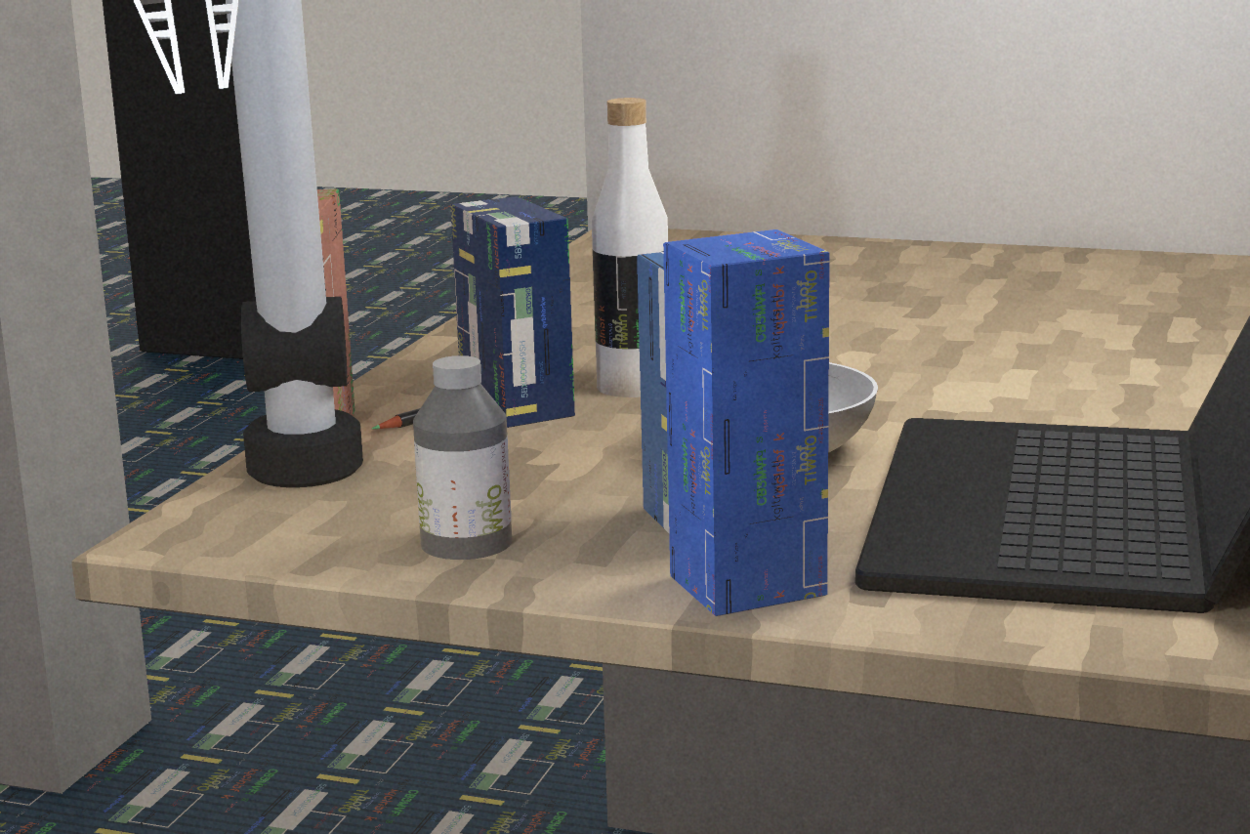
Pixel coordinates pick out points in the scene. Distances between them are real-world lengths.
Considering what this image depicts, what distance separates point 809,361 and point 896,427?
364mm

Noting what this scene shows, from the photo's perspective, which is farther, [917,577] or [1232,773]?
[1232,773]

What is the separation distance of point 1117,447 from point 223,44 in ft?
10.495

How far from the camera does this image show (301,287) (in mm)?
1331

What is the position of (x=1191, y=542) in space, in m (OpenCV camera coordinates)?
(0.348, 0.077, 1.194)

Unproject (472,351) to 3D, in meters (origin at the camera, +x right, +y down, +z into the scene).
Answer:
(-0.120, -0.052, 1.525)

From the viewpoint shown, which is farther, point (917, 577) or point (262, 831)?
point (262, 831)

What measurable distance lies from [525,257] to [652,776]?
106.5 cm

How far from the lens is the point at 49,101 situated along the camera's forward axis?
2.371m

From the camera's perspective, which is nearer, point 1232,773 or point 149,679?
point 1232,773

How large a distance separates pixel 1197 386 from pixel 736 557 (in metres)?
0.572

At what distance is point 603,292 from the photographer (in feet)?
5.025

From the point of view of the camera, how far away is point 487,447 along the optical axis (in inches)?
47.81

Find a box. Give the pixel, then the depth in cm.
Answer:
(747, 418), 110.6 cm

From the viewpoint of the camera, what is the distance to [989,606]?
1139 millimetres

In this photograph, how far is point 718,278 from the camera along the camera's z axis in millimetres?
1074

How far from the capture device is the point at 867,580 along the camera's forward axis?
116.2cm

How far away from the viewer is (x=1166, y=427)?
1.443 meters
